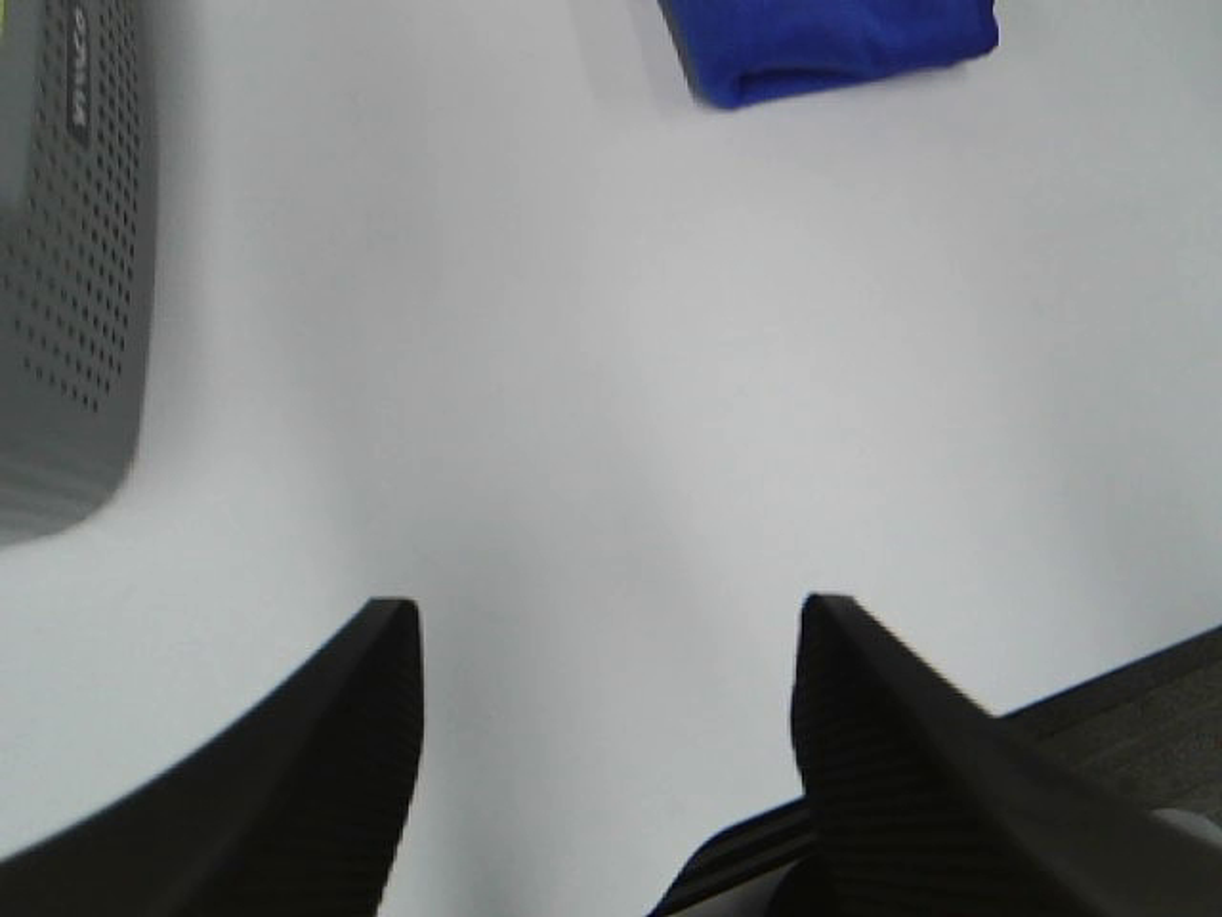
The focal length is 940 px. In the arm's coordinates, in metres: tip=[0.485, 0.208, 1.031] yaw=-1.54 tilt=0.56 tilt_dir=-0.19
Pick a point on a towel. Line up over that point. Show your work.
Towel: pixel (749, 52)
Where the gripper would land: (494, 611)
Offset right in the image ~ 0.110 m
Offset up in the image ~ 0.264 m
Image right, in the arm's axes = (cos(yaw), sin(yaw)) = (cos(-1.54), sin(-1.54)) = (0.031, -1.000)
Image up, in the arm's axes = (-sin(yaw), cos(yaw)) = (1.000, 0.031)
Move = offset right * image right + offset up * image up = 0.110 * (0.031, -1.000) + 0.264 * (1.000, 0.031) = (0.267, -0.102) m
Target = tip + move = (0.485, 0.208) + (0.267, -0.102) = (0.752, 0.106) m
Distance to move = sqrt(0.267**2 + (-0.102)**2) = 0.286 m
Lined up before moving (within 0.02 m)? 0.286 >= 0.02, so no
